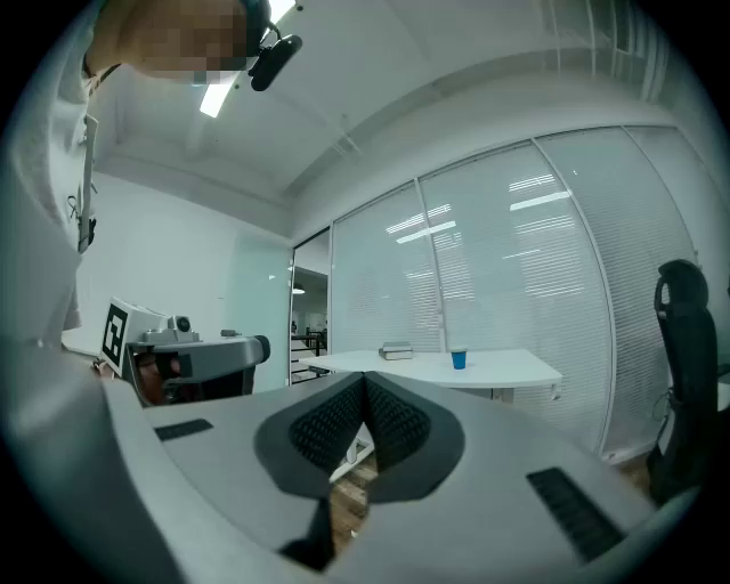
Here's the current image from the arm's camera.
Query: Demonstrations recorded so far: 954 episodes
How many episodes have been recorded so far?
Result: So far, 954 episodes have been recorded.
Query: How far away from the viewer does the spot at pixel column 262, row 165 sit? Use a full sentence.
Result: Along the camera's viewing axis, the spot at pixel column 262, row 165 is 2.18 m out.
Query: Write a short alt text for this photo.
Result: A fisheye view past a gripper's dark jaws toward a white table in an office with glass walls.
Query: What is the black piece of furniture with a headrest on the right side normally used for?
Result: It is normally used for sitting on, such as at a desk.
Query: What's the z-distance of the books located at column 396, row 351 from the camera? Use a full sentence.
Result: Judging by eye, the books located at column 396, row 351 are 0.94 m from the camera.
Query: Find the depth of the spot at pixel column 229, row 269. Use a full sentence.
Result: In camera coordinates, the spot at pixel column 229, row 269 has a depth of 1.79 m.
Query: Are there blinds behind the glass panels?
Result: Yes, there are.
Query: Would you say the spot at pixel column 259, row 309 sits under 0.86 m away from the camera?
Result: No.
